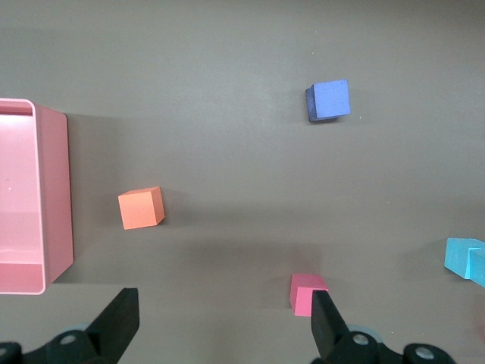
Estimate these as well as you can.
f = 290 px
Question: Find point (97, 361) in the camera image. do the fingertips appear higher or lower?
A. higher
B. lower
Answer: A

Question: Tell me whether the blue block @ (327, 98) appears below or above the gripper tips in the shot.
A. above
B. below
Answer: A

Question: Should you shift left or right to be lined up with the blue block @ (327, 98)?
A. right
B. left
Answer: A

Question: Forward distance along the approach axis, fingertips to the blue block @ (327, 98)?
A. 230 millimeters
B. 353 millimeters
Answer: B

